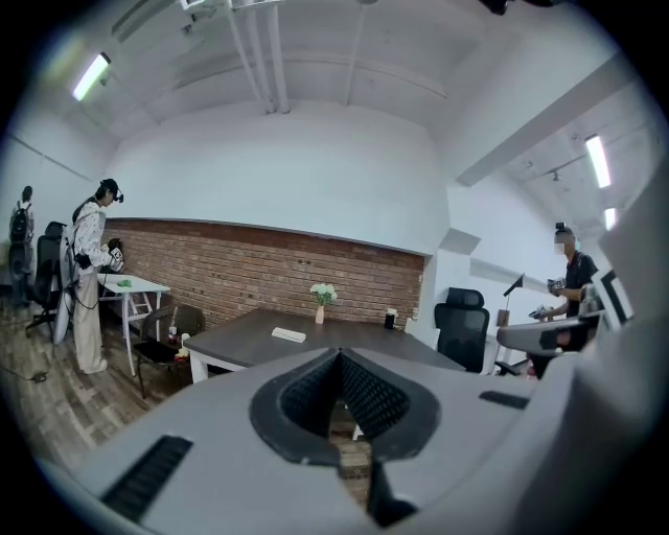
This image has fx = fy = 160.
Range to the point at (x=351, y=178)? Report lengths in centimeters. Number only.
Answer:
124.7
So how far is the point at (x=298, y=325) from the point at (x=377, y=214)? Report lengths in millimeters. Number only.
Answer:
1041
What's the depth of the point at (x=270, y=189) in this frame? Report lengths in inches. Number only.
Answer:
46.5
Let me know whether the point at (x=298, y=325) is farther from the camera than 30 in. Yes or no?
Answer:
yes
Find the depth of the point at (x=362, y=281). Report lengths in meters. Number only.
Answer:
1.340
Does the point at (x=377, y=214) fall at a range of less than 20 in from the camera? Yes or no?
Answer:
no
